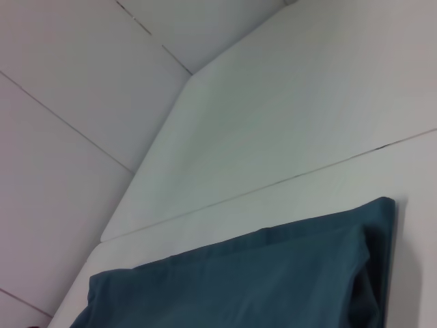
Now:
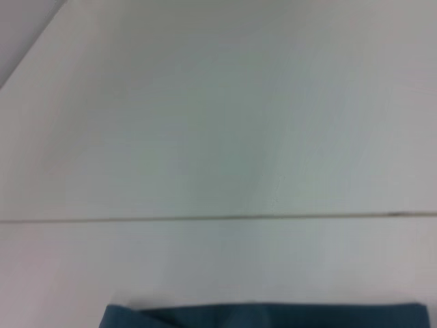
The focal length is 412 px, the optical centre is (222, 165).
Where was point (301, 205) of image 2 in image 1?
[318, 161]
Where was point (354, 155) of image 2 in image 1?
[354, 119]
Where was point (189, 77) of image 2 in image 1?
[258, 102]
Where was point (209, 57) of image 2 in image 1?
[271, 84]
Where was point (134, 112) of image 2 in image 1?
[224, 137]
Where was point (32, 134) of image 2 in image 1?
[166, 170]
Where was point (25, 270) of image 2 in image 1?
[162, 249]
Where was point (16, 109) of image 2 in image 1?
[158, 158]
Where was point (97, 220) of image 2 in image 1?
[200, 208]
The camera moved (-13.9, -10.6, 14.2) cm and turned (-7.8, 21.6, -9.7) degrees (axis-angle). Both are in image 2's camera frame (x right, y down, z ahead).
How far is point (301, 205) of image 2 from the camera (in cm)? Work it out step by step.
Same point in image 1: (318, 161)
Lens distortion: small
With the camera's turn undone = (318, 161) rotated by (7.8, -21.6, 9.7) degrees = (165, 108)
Parallax in x = 165 - 301 = -136 px
Pixels from centre = 165 - 222 = -57 px
Depth = (focal length * move right - pixels from centre * move ahead) / parallax = (412 * (-13.9) - (-57) * 14.2) / (-136) = (-5726.8 - (-809.4)) / (-136) = -4917.4 / (-136) = 36.2 cm
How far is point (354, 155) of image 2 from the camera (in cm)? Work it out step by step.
Same point in image 1: (354, 119)
Lens distortion: small
With the camera's turn undone = (354, 119) rotated by (7.8, -21.6, 9.7) degrees = (206, 74)
Parallax in x = 206 - 354 = -148 px
Pixels from centre = 206 - 222 = -16 px
Depth = (focal length * move right - pixels from centre * move ahead) / parallax = (412 * (-13.9) - (-16) * 14.2) / (-148) = (-5726.8 - (-227.2)) / (-148) = -5499.6 / (-148) = 37.2 cm
